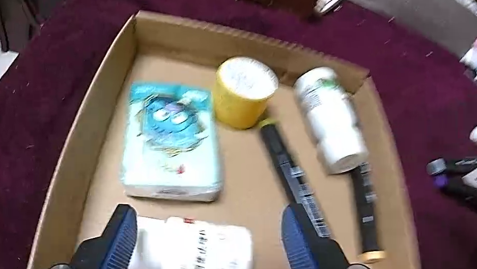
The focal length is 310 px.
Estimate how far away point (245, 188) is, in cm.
19.5
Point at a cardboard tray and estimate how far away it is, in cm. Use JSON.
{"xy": [104, 73], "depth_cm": 18.2}
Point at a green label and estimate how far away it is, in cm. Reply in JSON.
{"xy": [326, 82], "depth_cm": 22.9}
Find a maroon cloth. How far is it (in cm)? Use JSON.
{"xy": [435, 73], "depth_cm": 36.6}
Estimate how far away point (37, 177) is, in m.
0.161
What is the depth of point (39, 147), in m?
0.172
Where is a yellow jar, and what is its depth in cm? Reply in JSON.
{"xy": [244, 94], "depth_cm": 19.5}
